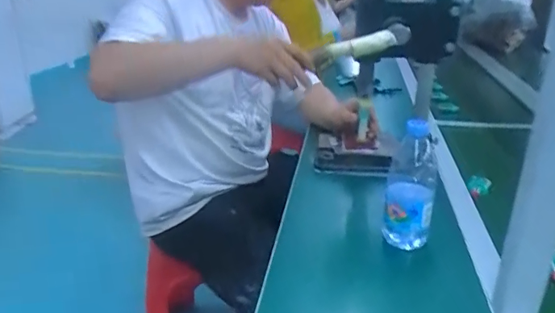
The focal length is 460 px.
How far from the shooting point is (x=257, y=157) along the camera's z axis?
1.16 meters

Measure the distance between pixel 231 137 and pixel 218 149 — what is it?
4.8 cm

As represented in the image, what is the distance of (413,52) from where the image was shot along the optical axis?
925 mm

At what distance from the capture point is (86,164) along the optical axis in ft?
8.56

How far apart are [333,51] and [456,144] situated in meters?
0.62

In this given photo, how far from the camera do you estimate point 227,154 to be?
1.07 meters

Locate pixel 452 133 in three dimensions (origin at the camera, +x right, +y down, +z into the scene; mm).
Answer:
(507, -67, 1332)

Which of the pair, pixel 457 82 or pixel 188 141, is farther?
pixel 457 82

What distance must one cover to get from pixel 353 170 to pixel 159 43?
0.51 metres

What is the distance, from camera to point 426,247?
0.78 metres

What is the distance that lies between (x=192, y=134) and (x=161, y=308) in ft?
1.99

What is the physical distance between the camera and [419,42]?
932 millimetres

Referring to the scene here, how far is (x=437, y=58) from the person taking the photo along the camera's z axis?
3.132ft

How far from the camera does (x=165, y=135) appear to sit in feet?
3.02

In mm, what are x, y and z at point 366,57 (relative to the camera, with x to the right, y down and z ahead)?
(176, -195, 906)

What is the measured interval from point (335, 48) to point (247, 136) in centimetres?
31.8

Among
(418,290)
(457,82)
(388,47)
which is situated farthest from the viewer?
(457,82)

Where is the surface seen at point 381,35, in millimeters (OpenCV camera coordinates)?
(198, -230, 869)

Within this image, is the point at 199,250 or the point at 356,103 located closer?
the point at 356,103

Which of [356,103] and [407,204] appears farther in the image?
[356,103]

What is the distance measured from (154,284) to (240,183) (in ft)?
1.36

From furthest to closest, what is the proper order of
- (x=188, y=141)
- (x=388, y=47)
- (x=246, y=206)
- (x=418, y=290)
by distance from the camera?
(x=246, y=206) > (x=188, y=141) > (x=388, y=47) > (x=418, y=290)

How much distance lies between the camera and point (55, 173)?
2.66m
